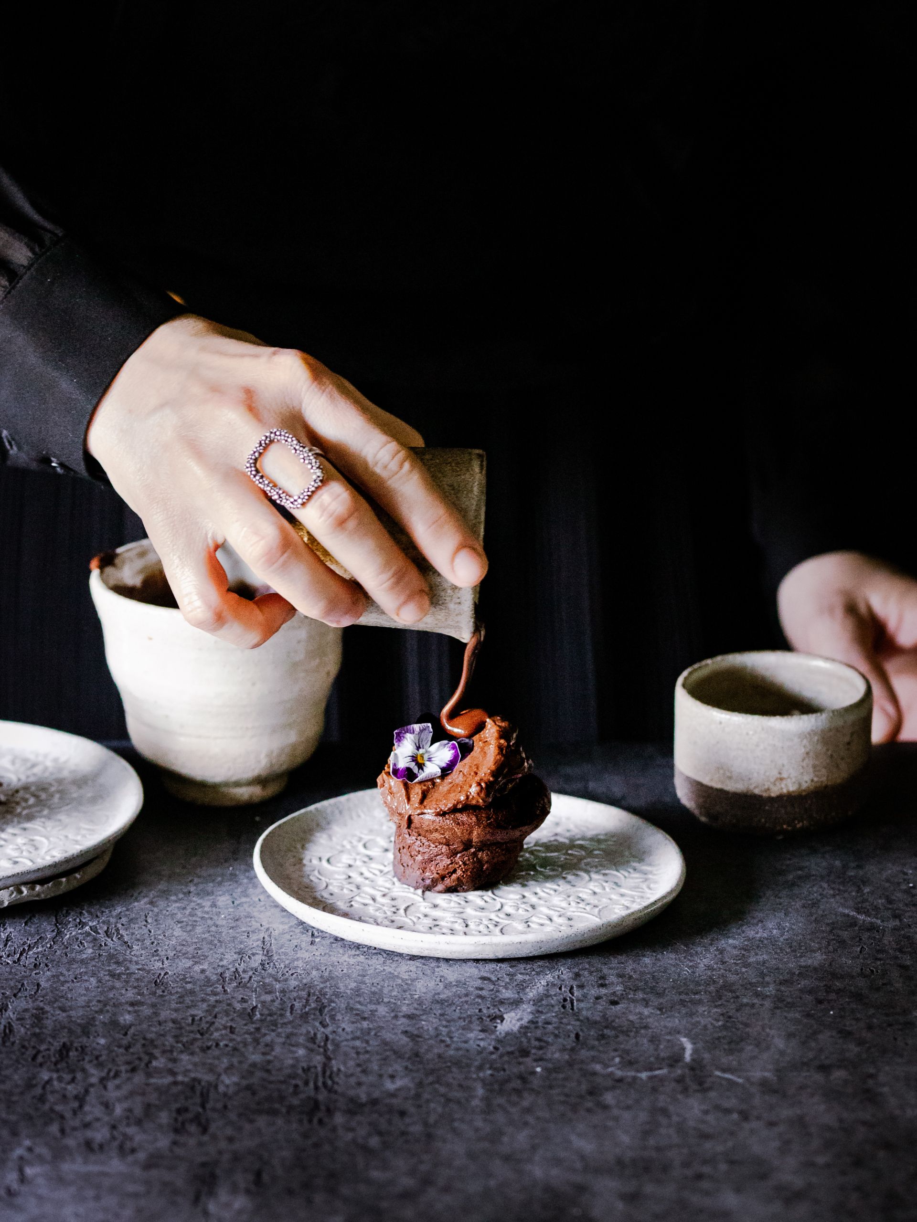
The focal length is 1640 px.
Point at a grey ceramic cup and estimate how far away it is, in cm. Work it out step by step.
Location: (771, 741)
Opposite edges: (675, 743), (868, 738)
Apparent size = sqrt((868 - 675)**2 + (743 - 738)**2) = 193 px
Actual size ~ 7.9 cm
Distance from the camera = focal length * actual size / apparent size = 1640 * 7.9 / 193 = 67.1 cm
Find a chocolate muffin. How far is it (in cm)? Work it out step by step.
Location: (460, 805)
Opposite edges: (428, 890), (494, 718)
Apparent size = sqrt((494 - 428)**2 + (890 - 718)**2) = 184 px
Actual size ~ 7.0 cm
Distance from the camera = focal length * actual size / apparent size = 1640 * 7.0 / 184 = 62.4 cm
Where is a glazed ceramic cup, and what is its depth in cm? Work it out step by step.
Location: (209, 688)
Opposite edges: (90, 581), (297, 764)
Apparent size = sqrt((297 - 90)**2 + (764 - 581)**2) = 276 px
Actual size ~ 11.7 cm
Distance from the camera = focal length * actual size / apparent size = 1640 * 11.7 / 276 = 69.5 cm
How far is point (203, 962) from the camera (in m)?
0.585
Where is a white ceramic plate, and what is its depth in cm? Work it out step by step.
Location: (496, 921)
Opposite edges: (258, 878), (680, 885)
Apparent size = sqrt((680 - 258)**2 + (885 - 878)**2) = 422 px
Actual size ~ 16.1 cm
Distance from the camera = focal length * actual size / apparent size = 1640 * 16.1 / 422 = 62.6 cm
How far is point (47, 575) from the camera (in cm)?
87.0
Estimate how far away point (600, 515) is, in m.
0.894
